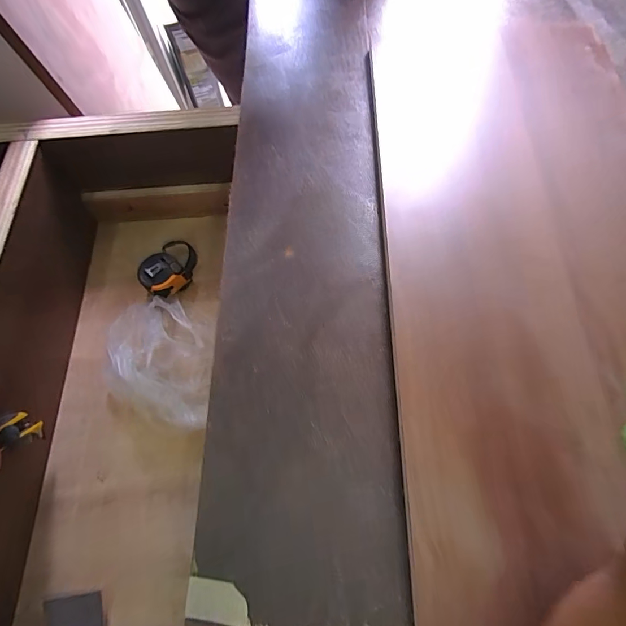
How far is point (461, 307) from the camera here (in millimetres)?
347

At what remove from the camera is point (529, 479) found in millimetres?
285

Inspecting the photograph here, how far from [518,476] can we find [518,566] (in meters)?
0.057

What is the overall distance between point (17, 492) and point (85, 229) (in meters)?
0.360

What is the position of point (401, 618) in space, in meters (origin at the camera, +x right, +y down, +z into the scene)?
(0.062, 0.213, 0.274)

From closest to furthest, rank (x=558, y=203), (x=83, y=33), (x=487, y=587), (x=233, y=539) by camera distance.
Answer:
(x=487, y=587) < (x=233, y=539) < (x=558, y=203) < (x=83, y=33)

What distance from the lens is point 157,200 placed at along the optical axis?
616 millimetres

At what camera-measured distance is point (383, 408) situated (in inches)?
13.19

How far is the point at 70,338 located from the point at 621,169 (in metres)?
0.684

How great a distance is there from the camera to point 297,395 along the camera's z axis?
13.61 inches

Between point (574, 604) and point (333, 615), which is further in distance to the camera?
point (333, 615)

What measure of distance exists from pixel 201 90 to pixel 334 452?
3.345 feet

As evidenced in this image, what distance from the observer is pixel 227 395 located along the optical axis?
0.348 m

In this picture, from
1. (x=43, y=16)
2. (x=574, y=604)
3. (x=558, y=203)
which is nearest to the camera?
(x=574, y=604)

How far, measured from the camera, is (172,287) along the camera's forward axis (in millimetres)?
565

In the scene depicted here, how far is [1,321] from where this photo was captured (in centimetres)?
43.2

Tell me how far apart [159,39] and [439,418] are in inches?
39.87

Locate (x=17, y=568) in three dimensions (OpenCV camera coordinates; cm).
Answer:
(-32.3, 28.0, 42.9)

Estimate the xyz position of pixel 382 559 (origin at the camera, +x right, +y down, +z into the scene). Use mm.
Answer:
(51, 182, 292)

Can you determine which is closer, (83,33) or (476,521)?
(476,521)

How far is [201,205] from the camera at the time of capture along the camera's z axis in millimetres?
617

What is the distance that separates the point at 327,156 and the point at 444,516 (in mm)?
372
